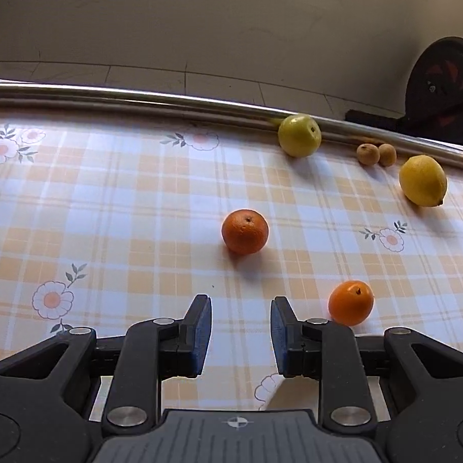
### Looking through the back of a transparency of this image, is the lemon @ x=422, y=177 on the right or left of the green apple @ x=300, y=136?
Left.

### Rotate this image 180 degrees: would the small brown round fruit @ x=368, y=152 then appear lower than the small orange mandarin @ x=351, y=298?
Yes.

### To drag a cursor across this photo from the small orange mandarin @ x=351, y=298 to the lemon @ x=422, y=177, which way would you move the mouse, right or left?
Right.

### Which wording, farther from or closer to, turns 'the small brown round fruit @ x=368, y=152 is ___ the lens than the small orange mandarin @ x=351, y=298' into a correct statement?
Farther from.

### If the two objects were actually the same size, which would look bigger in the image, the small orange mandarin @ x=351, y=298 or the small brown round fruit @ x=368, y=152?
The small orange mandarin.

